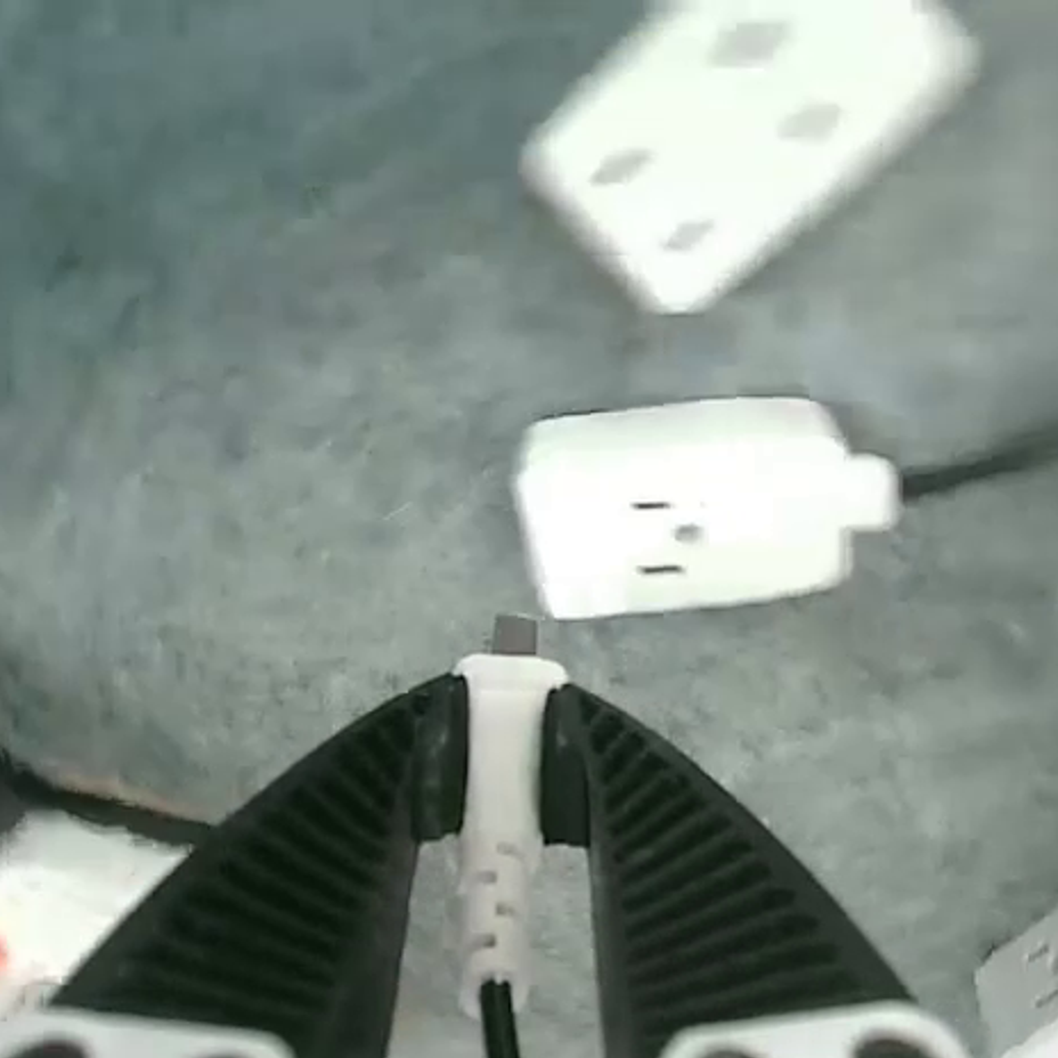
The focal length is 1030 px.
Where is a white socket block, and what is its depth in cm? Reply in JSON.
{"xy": [689, 509], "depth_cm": 15.8}
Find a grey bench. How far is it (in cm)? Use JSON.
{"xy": [169, 343], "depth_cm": 17.2}
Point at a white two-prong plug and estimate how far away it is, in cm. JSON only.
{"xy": [505, 778], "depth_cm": 12.8}
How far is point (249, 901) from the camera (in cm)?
9.0
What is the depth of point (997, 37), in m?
0.139
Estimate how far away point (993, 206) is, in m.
0.151
